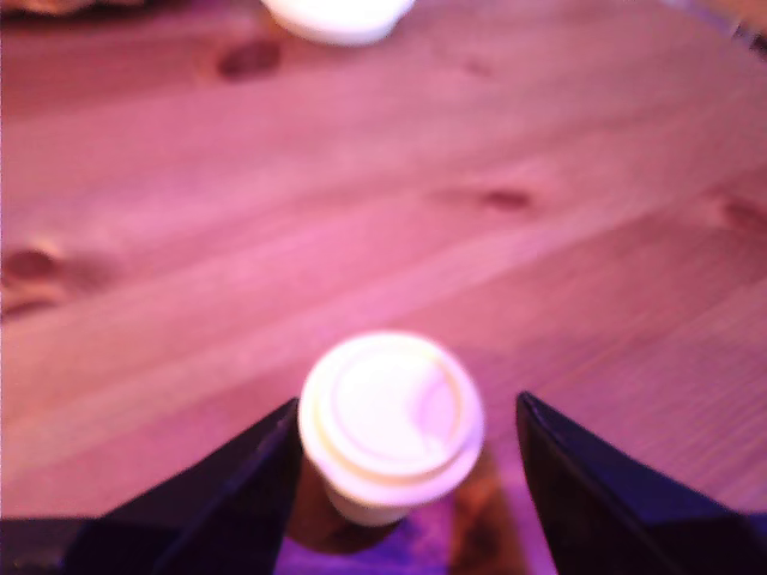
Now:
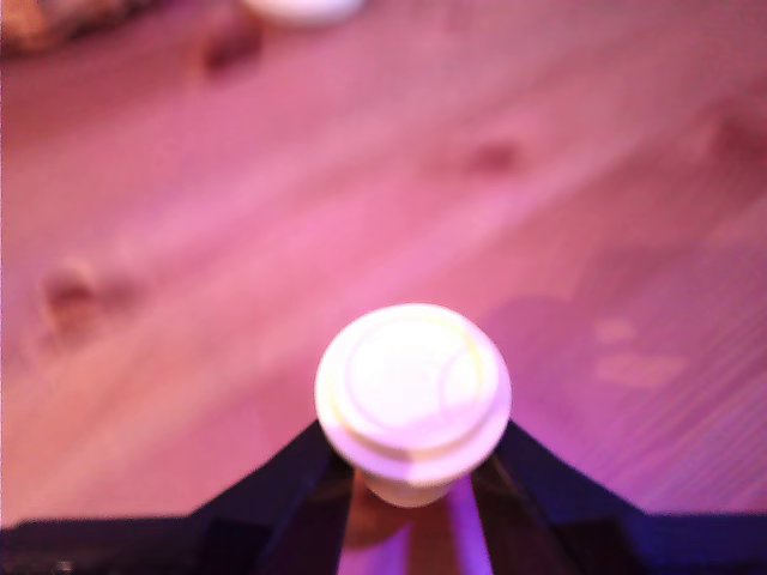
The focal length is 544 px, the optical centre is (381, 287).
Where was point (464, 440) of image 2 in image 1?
moved
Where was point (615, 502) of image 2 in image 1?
on the gripper
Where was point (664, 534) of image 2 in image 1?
on the gripper
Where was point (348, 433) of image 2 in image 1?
moved
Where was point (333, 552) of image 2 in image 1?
on the gripper
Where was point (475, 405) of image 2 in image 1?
moved
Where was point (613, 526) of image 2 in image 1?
on the gripper
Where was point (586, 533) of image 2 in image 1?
on the gripper
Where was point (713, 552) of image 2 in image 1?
on the gripper
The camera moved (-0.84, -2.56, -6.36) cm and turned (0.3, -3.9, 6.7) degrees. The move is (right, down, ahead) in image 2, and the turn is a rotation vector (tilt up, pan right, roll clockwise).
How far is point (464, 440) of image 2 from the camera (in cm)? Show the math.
In image 1: it moved, so can't triangulate
Estimated depth ≈ 9.4 cm
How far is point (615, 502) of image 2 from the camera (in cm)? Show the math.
In image 1: it moves with the camera, so can't triangulate
Estimated depth ≈ 8.2 cm
